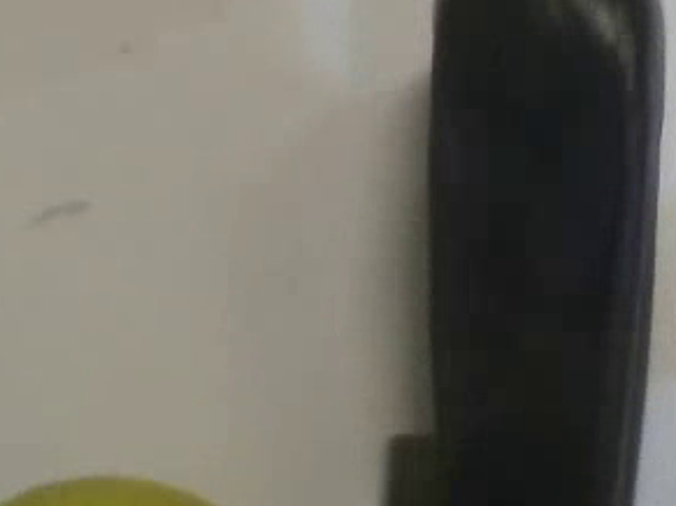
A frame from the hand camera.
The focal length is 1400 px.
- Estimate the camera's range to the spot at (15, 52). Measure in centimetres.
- About 28.9cm.
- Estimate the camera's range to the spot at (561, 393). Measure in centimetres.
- About 22.2cm.
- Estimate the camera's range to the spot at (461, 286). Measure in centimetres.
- About 22.7cm.
